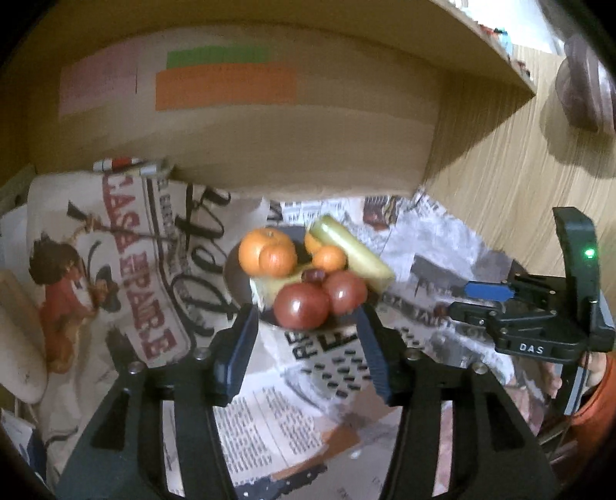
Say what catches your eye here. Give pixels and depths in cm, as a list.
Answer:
- fruit plate [235, 277]: 26.2 cm

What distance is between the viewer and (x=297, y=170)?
1.244ft

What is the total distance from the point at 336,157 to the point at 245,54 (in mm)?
232

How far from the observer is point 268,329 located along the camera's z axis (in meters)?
0.231

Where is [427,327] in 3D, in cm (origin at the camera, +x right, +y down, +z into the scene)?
(14.2, 9.5, 24.5)

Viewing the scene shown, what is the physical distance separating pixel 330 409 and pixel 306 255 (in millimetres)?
204

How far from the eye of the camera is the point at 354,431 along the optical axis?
5.80 inches

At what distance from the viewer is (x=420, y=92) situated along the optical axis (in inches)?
13.83

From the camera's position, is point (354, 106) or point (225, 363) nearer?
point (225, 363)

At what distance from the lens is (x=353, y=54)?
27.7 cm

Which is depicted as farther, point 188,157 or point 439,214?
point 439,214

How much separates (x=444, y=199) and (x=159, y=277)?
0.527 metres

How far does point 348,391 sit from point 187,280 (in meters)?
0.223

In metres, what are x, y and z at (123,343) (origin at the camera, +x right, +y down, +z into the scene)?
(-0.193, 0.100, 0.175)

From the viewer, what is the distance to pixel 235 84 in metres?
0.260

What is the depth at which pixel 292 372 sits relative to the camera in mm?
195

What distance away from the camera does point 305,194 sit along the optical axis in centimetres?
41.2

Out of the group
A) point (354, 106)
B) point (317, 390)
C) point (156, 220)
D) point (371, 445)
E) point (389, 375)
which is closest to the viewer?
point (389, 375)
